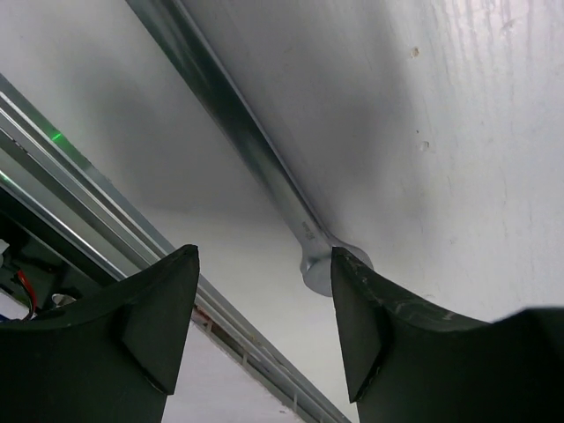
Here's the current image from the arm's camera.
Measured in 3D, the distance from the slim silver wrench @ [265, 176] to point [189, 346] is seven inches.
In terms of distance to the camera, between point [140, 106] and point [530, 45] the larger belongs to point [140, 106].
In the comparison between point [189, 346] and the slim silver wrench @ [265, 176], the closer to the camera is the slim silver wrench @ [265, 176].
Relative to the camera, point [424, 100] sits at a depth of five inches.
